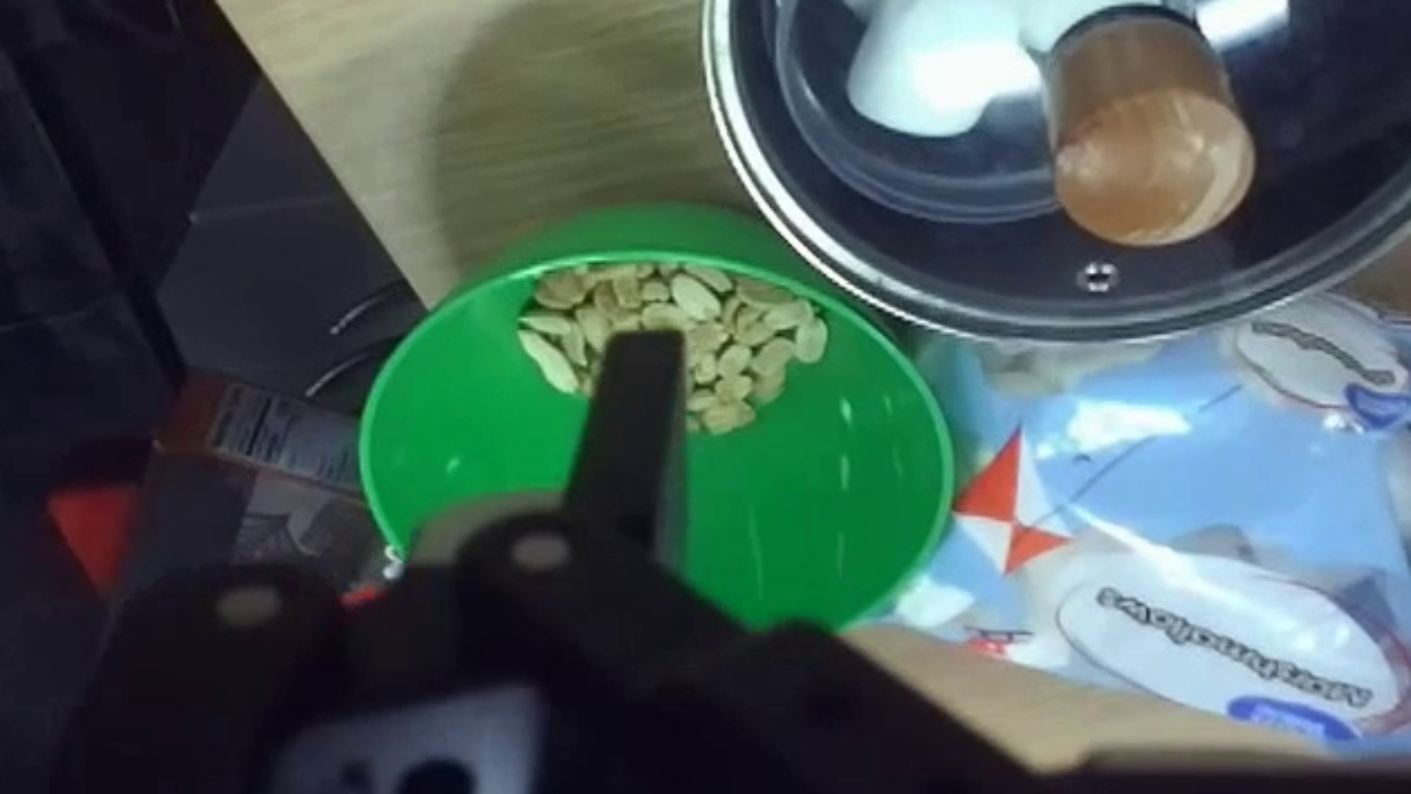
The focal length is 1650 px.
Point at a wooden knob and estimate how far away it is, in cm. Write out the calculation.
Pixel: (1154, 149)
Edge pixels: (1138, 10), (1162, 245)
Apparent size = √((1162 − 1138)² + (245 − 10)²) = 236 px
True size ≈ 4.3 cm
Depth = focal length × true size / apparent size = 1650 × 4.3 / 236 = 30.1 cm
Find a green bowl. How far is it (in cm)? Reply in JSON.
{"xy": [813, 485], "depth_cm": 47.0}
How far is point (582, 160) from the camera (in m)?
0.45
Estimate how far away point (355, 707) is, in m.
0.11
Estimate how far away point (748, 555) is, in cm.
47.0
